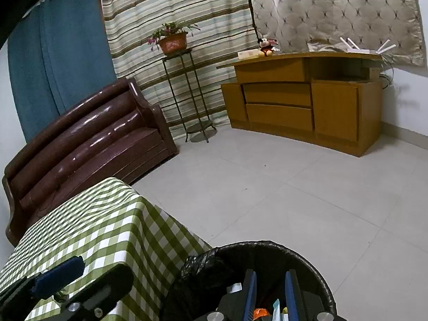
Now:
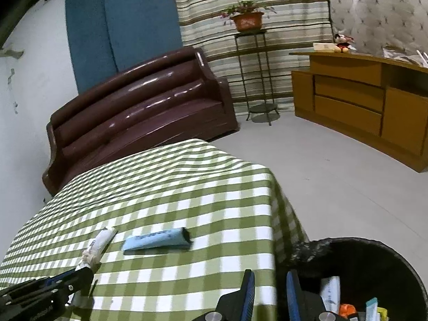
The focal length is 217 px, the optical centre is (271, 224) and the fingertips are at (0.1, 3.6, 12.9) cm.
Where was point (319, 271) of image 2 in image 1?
[220, 281]
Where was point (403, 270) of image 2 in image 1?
[298, 266]
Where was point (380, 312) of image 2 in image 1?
[286, 312]
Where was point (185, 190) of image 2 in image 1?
[84, 229]
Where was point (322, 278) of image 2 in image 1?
[227, 286]
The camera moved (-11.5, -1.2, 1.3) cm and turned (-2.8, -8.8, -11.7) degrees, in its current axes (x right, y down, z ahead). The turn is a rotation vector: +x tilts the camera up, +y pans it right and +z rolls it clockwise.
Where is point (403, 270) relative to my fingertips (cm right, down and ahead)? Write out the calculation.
Match in image 1: (298, 266)
Lens distortion: too large to triangulate
Depth ≈ 25.1 cm
Right of the camera ≈ 18.0 cm
Down from the camera ≈ 6.3 cm
Offset = (right, down, depth) − fingertips = (18.0, 6.3, 25.1) − (0.1, 3.6, 12.9) = (17.9, 2.7, 12.2) cm
If I closed now, would that point be between the fingertips? no
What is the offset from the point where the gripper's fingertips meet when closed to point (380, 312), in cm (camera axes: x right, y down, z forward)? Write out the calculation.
Match in image 1: (286, 312)
Lens distortion: too large to triangulate
Depth ≈ 26.9 cm
Right of the camera ≈ 16.0 cm
Down from the camera ≈ 12.8 cm
Offset = (right, down, depth) − fingertips = (16.0, 12.8, 26.9) − (0.1, 3.6, 12.9) = (15.9, 9.2, 14.0) cm
If I closed now, would that point be between the fingertips? no
